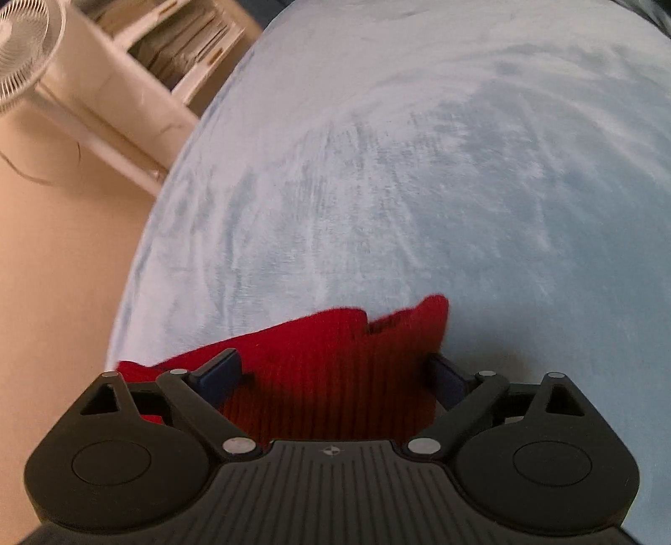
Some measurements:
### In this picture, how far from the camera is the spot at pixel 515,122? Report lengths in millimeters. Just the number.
207

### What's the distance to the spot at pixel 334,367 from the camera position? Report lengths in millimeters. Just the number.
137

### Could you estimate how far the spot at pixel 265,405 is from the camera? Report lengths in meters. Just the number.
0.138

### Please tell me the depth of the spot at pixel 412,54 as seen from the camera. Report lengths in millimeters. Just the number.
308

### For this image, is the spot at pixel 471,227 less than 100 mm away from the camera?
no

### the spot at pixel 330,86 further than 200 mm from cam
yes

